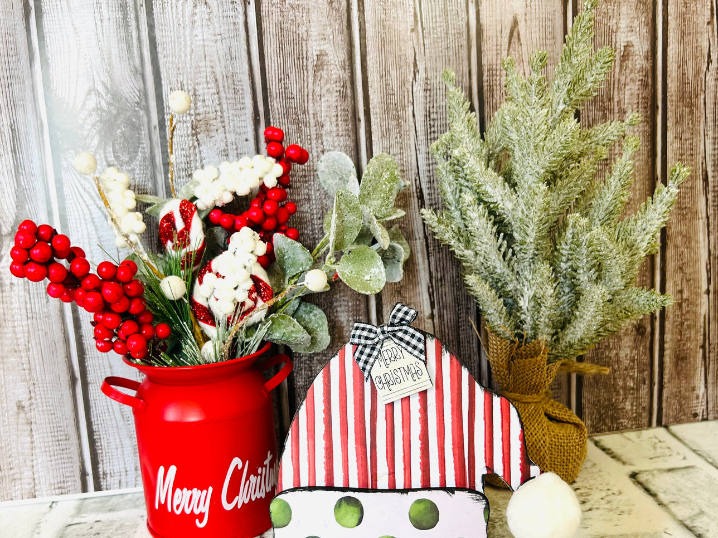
How long is the white berry sprig at (x=233, y=179) in reality? Answer: Maybe 62 millimeters.
How wide is the burlap tree wrap where the fingers would close on it? Answer: My estimate is 71 millimeters.
Figure out the length of the burlap tree wrap. Answer: 125 millimeters end to end.
Give me the depth of the burlap tree wrap. Answer: 726 millimeters, roughly.
